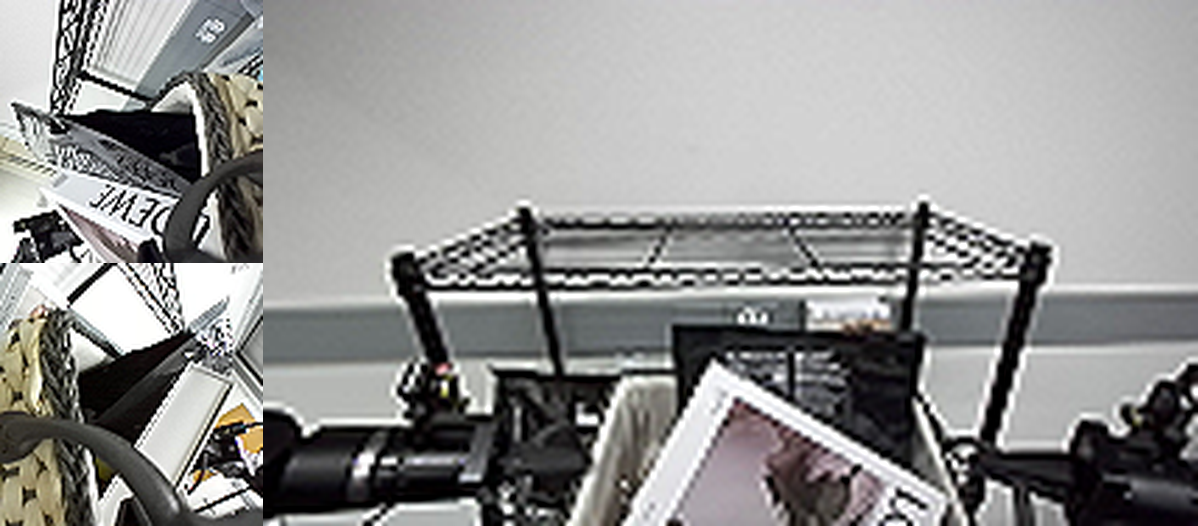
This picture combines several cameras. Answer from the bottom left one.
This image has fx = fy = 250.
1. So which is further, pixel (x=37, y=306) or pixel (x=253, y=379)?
pixel (x=253, y=379)
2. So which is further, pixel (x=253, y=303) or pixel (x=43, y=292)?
pixel (x=253, y=303)
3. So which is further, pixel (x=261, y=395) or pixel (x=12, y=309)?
pixel (x=261, y=395)
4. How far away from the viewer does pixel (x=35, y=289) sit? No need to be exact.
52 cm
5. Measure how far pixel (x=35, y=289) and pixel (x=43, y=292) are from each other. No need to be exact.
2 cm
